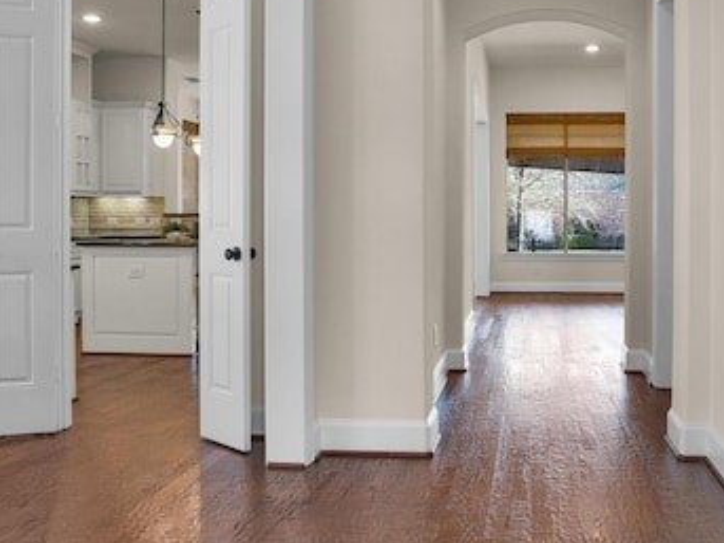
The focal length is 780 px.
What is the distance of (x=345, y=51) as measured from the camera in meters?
3.53

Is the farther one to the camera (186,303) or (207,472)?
(186,303)

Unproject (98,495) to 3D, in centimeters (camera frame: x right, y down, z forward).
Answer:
(-100, 86, 322)

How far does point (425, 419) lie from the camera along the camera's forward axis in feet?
11.7

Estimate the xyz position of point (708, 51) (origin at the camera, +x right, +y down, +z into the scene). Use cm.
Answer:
(148, -94, 318)

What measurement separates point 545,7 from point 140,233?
5900 millimetres

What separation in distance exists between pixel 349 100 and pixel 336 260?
0.72 m

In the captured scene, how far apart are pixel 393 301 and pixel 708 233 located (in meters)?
1.42

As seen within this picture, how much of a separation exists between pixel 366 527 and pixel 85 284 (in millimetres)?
4475

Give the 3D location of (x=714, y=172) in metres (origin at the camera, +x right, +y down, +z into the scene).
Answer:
(1.47, -0.41, 3.10)

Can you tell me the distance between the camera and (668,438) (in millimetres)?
3588

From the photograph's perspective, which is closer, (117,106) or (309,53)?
(309,53)

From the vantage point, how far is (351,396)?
11.9 feet

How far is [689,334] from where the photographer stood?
335 centimetres

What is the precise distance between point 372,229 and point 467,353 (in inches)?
110

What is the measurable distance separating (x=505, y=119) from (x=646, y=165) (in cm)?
615

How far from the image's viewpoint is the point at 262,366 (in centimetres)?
410

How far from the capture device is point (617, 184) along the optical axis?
36.7 feet

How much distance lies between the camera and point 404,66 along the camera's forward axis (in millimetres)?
3475

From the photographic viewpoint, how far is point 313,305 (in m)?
3.55

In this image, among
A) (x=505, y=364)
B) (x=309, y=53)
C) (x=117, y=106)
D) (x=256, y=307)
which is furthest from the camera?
(x=117, y=106)

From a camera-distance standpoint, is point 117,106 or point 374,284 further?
point 117,106

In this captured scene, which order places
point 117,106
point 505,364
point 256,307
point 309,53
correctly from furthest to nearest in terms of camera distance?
point 117,106 → point 505,364 → point 256,307 → point 309,53
